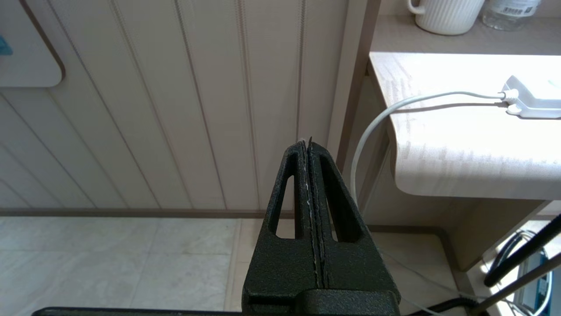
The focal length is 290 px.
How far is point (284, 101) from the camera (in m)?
0.669
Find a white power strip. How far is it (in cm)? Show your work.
Location: (536, 104)
Edges: (532, 75), (532, 117)
Apparent size = 117 - 75 = 42 px
True size ≈ 4.7 cm
Depth = focal length · true size / apparent size = 290 · 4.7 / 42 = 32.5 cm
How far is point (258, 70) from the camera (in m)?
0.613
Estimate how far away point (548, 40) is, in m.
0.451
